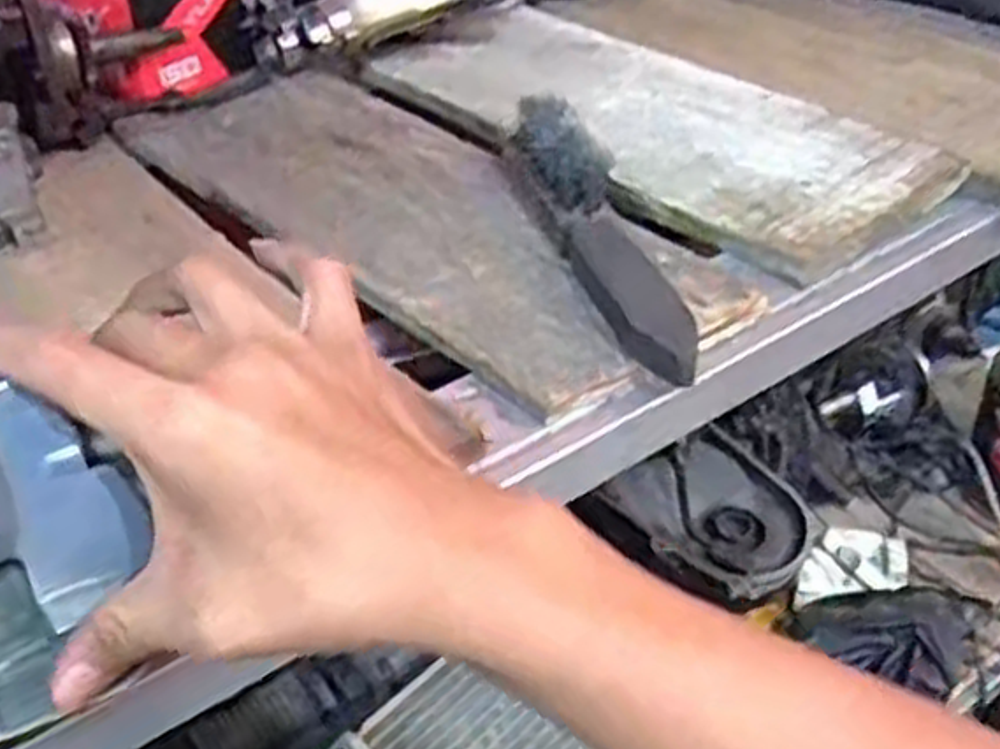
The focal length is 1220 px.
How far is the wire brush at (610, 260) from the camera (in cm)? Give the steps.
Edges: (517, 102), (697, 362)
Actual span parallel to the image plane ≈ 15.9 cm
Apparent span = √((697 − 517)² + (362 − 102)²) = 316 px
Distance = focal length × actual span / apparent span = 1220 × 15.9 / 316 = 61.4 cm
